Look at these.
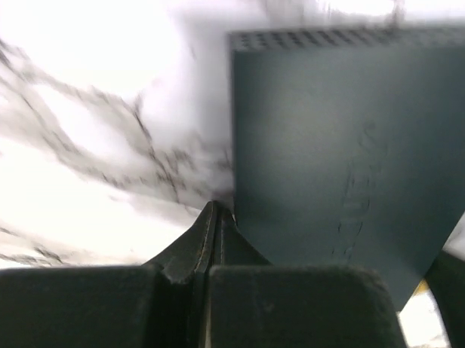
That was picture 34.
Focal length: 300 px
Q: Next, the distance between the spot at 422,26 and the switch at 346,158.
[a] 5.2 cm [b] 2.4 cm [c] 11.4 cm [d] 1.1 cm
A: a
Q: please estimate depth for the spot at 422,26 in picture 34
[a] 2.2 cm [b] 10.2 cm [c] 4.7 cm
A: b
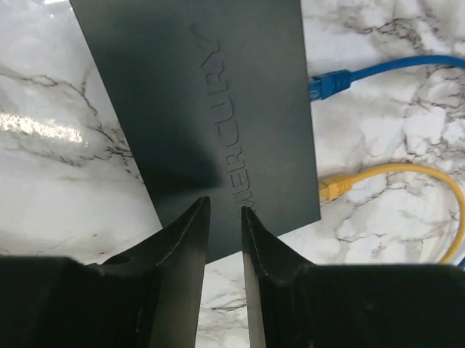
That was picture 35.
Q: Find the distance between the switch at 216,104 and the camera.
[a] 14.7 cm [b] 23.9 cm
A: a
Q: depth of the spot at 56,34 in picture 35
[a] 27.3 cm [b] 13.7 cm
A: b
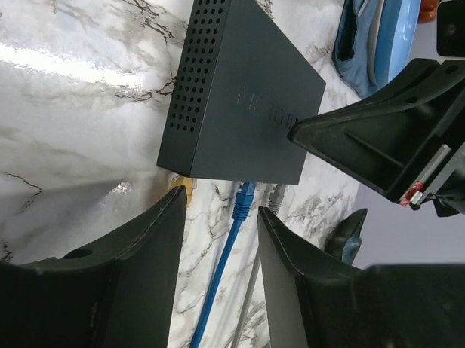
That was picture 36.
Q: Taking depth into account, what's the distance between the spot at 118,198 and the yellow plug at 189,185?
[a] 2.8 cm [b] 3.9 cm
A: b
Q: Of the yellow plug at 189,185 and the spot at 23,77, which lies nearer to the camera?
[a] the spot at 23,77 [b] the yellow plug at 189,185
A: a
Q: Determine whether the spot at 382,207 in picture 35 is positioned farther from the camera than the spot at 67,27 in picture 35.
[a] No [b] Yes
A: b
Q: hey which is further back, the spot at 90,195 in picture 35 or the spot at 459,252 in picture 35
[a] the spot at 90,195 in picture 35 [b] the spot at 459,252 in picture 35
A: b
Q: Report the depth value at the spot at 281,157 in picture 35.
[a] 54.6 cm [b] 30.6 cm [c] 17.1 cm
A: c
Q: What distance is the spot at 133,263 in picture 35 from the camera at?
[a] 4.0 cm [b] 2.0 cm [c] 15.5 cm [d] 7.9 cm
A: d
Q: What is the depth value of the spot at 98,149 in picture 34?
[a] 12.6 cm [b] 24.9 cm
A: a
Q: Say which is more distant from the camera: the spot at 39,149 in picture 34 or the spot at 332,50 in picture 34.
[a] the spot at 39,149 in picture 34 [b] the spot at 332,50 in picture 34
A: a
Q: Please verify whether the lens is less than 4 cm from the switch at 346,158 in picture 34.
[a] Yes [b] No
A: b
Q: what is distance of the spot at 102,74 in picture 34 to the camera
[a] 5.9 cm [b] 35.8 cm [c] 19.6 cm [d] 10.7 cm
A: d
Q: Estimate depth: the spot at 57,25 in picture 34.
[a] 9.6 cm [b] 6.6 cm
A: a
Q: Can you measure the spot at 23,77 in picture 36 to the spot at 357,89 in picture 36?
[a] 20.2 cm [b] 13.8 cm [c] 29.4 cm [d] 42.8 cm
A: d
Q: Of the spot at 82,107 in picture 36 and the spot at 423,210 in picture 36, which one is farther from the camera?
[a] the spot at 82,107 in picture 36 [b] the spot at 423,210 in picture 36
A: b
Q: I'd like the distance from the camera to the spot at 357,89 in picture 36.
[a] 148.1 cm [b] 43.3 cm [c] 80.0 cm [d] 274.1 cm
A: b
